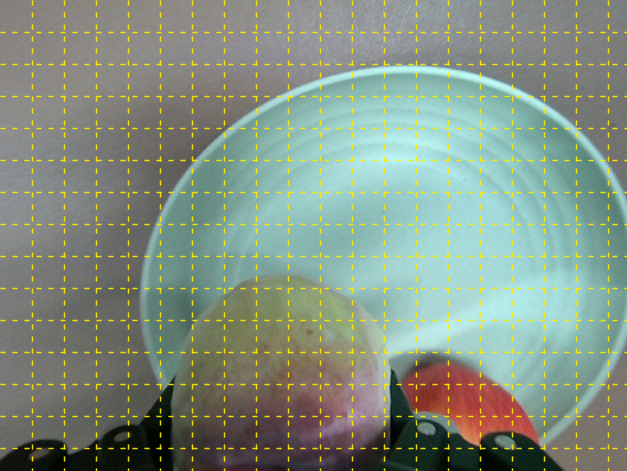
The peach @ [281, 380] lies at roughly 11.0 cm from the camera.
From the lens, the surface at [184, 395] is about 11.4 cm away.
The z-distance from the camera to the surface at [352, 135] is 19.3 cm.
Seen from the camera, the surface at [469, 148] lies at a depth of 19.5 cm.
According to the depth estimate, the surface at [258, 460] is 10.2 cm from the camera.
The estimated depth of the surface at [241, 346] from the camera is 11.7 cm.
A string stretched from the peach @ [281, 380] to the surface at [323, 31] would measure 14.8 cm.
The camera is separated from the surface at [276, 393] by 10.8 cm.
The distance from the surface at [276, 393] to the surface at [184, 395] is 2.8 cm.
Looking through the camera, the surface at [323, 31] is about 17.8 cm away.
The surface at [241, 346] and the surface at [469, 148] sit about 14.5 cm from each other.
